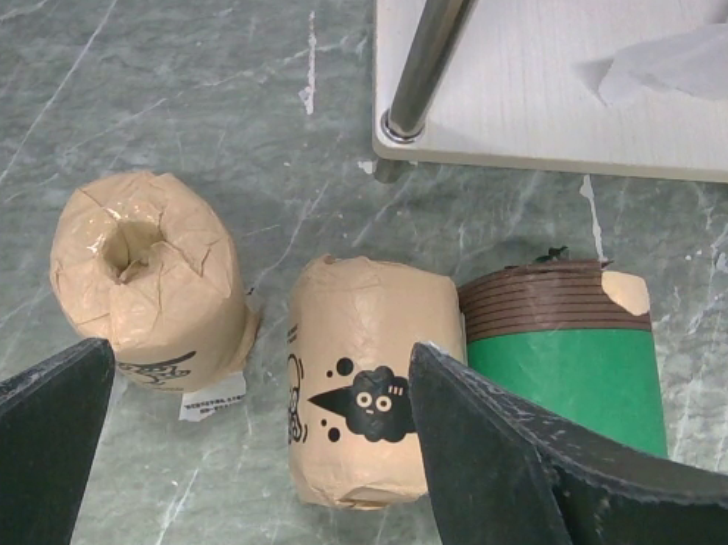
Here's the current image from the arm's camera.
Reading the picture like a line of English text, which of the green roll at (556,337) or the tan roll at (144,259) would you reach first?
The tan roll

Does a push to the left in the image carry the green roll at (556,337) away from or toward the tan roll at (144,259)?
Toward

